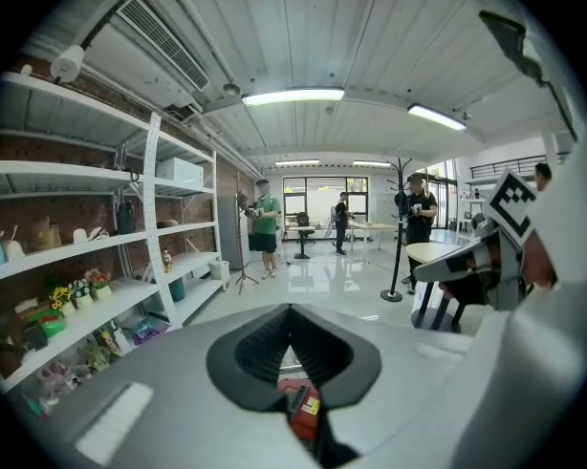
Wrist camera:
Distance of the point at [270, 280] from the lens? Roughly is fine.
Looks like 224 centimeters.
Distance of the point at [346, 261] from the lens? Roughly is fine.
Looks like 303 centimeters.
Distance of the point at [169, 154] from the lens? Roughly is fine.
Looks like 116 centimeters.
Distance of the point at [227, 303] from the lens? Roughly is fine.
Looks like 158 centimeters.
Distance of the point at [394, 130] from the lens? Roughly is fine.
Looks like 229 centimeters.
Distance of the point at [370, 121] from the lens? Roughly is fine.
Looks like 215 centimeters.
